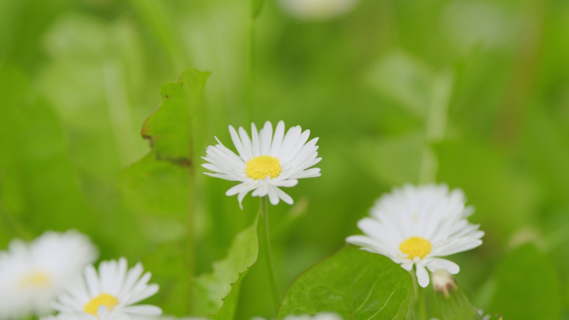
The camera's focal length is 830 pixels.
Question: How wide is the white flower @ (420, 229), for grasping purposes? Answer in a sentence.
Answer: For the white flower @ (420, 229), the width is 2.4cm.

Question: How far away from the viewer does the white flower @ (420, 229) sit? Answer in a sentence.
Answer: Relative to the camera, the white flower @ (420, 229) sits at a depth of 14.4cm.

